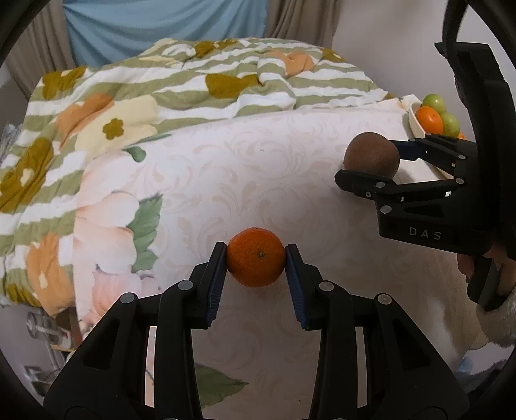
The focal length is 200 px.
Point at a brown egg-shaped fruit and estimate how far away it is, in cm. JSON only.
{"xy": [370, 153], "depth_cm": 14.5}
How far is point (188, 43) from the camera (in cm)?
73.8
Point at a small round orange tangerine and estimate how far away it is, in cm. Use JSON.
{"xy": [255, 258], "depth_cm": 10.3}
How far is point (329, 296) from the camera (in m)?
0.07
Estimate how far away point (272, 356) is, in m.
0.10
